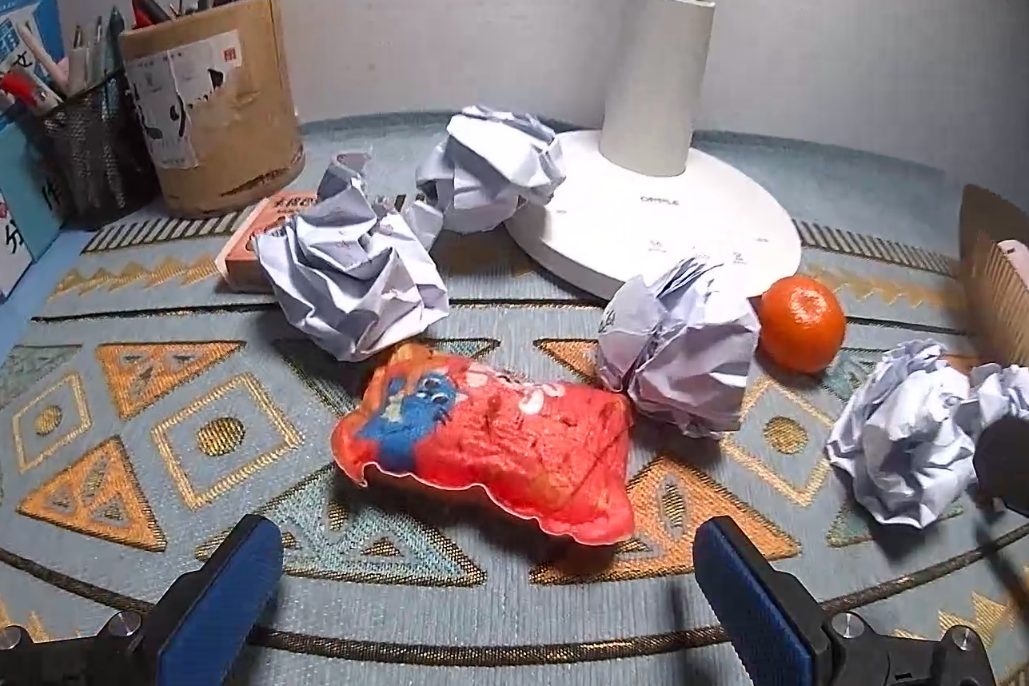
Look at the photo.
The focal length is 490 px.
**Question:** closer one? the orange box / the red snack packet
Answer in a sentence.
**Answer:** Of the orange box and the red snack packet, the lower depth value goes to the red snack packet.

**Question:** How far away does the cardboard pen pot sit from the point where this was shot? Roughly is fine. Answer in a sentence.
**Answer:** From where the picture was taken, the cardboard pen pot is about 8 inches away.

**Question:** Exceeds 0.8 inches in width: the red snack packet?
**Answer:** yes

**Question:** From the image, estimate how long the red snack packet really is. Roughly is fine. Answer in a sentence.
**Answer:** Judging from the image, the red snack packet is about 3 inches long.

